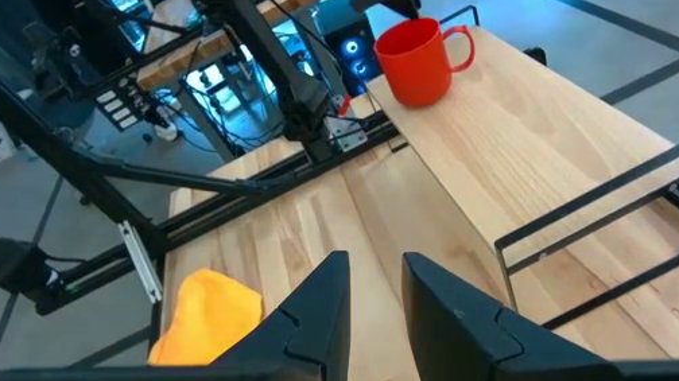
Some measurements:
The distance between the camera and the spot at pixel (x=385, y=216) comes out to 27.3 inches.
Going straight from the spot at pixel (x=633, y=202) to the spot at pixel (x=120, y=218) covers 29.7 inches.
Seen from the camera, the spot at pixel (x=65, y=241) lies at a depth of 107.7 inches.
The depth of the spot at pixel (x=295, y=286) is 26.2 inches.
